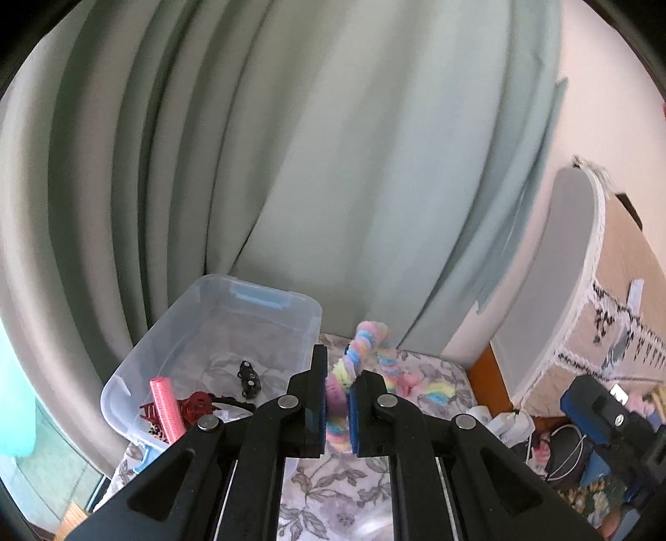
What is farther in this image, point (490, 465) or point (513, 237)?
point (513, 237)

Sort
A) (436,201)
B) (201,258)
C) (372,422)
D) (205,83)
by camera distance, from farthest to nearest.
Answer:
(201,258) → (436,201) → (205,83) → (372,422)

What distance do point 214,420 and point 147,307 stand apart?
0.341m

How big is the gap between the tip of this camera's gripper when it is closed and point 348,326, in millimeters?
410

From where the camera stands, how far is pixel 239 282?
38.5 cm

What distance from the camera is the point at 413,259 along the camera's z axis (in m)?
0.422

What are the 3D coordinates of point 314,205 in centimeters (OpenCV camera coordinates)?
(-2.4, -12.0, 37.0)

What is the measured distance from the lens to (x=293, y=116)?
0.300m

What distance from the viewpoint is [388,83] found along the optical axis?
271mm

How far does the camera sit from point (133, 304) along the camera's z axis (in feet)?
0.917

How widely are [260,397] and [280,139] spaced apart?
408 mm

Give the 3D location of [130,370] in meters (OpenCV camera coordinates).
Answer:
(-0.213, 0.091, 0.201)

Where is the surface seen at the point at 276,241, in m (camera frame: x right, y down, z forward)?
(-0.087, -0.071, 0.406)

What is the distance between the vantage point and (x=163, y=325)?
27.1 centimetres

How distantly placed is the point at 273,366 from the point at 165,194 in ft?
1.152

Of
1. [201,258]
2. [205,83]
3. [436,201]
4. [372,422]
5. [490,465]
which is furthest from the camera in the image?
[201,258]

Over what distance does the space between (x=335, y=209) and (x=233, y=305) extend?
223 millimetres

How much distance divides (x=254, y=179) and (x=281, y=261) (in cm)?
14.5

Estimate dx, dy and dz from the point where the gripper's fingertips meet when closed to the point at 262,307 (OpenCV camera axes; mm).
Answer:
(-107, -1, 264)

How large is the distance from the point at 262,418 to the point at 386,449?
0.039 m

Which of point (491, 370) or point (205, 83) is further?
point (491, 370)

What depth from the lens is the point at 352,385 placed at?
0.091 meters

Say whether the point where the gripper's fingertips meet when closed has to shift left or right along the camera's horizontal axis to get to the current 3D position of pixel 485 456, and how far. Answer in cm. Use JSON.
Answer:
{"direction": "right", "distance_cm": 4.5}

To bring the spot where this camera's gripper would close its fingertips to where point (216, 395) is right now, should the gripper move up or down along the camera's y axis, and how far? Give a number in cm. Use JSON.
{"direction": "down", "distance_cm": 14.8}

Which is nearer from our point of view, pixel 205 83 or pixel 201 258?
pixel 205 83

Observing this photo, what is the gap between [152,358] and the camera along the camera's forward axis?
9.72 inches

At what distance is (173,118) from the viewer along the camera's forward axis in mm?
236
